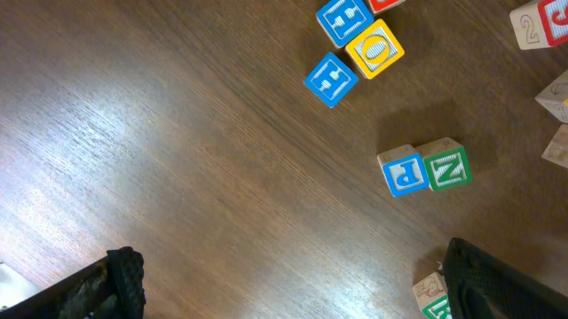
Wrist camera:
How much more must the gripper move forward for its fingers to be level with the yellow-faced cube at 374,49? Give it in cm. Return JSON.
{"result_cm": 14.8}

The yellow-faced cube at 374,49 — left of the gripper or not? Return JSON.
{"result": false}

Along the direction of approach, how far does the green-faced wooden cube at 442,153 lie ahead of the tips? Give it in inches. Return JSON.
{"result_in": 5.0}

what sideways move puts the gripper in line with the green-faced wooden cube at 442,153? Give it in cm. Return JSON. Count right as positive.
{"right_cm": 12.0}

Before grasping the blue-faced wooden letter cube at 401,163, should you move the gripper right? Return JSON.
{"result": true}

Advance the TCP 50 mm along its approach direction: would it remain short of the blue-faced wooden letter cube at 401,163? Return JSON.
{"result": true}

